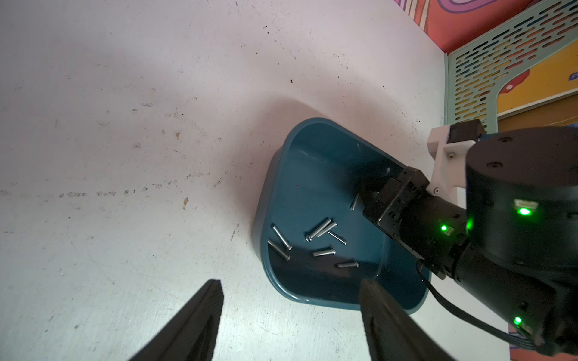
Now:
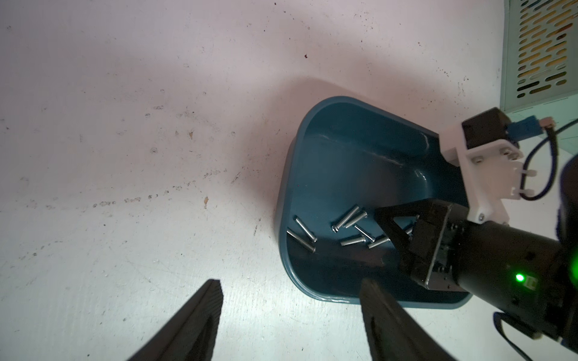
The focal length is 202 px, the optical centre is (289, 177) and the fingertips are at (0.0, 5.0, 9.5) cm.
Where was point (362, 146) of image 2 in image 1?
[334, 165]
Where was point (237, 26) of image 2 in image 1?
[232, 44]
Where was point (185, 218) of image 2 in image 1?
[161, 218]
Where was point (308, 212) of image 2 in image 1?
[284, 221]
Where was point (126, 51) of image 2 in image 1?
[121, 47]
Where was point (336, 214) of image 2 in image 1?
[310, 225]
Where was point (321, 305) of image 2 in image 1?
[291, 315]
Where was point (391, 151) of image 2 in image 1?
[357, 172]
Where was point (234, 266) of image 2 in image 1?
[208, 271]
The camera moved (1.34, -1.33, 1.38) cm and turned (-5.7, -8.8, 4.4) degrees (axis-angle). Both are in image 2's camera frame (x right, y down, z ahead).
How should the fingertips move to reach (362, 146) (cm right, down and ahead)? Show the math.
Same point in image 1: (334, 165)
Lens distortion: small
With the camera's turn undone = (334, 165) rotated by (5.7, 8.8, -4.4) degrees = (367, 139)
Parallax in y = 139 - 146 = -7 px, too small to triangulate
Estimated depth ≈ 25.6 cm
Right of the camera ≈ 9.3 cm
Down from the camera ≈ -3.6 cm
From the fingertips = (right, down, depth) - fingertips = (9.3, -3.6, 25.6) - (0.0, 5.0, 9.5) = (9.3, -8.6, 16.1) cm
Between the fingers? no
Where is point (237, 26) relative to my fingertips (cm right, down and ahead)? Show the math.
Same point in image 1: (232, 44)
Lens distortion: small, but non-square pixels can throw off triangulation
Estimated depth ≈ 21.8 cm
Right of the camera ≈ -5.7 cm
Down from the camera ≈ -15.3 cm
From the fingertips = (right, down, depth) - fingertips = (-5.7, -15.3, 21.8) - (0.0, 5.0, 9.5) = (-5.7, -20.3, 12.3) cm
Between the fingers? no
